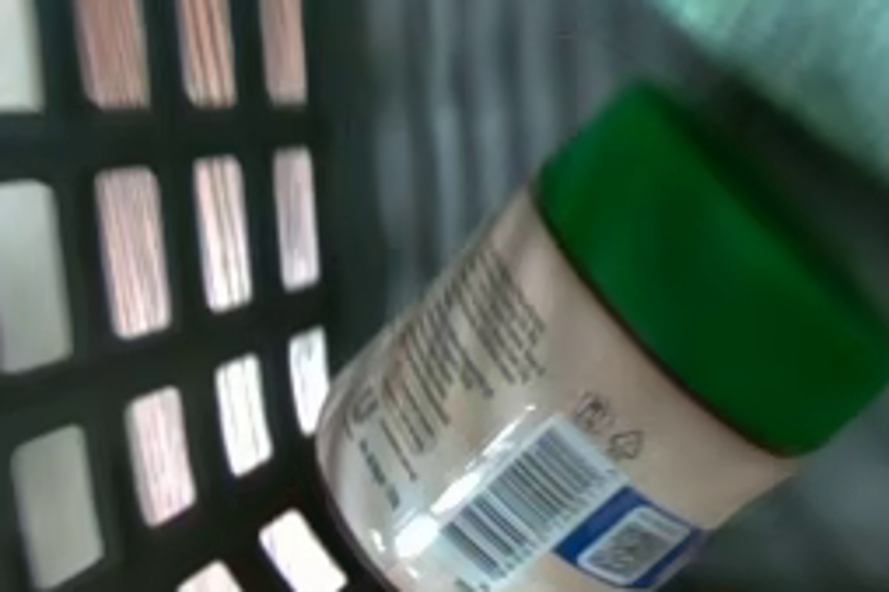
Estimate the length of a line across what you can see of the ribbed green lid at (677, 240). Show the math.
True size ≈ 6.2 cm
Opposite edges: (578, 137), (847, 417)
Size in the image = √((847 − 578)² + (417 − 137)²) = 388 px
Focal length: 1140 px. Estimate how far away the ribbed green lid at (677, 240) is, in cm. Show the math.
Depth = focal length × true size / size in the image = 1140 × 6.2 / 388 = 18.2 cm
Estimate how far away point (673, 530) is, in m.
0.181
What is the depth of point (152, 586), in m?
0.177
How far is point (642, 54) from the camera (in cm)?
22.3
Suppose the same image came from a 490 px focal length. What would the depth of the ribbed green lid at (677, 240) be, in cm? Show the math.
Depth = focal length × true size / size in the image = 490 × 6.2 / 388 = 7.8 cm
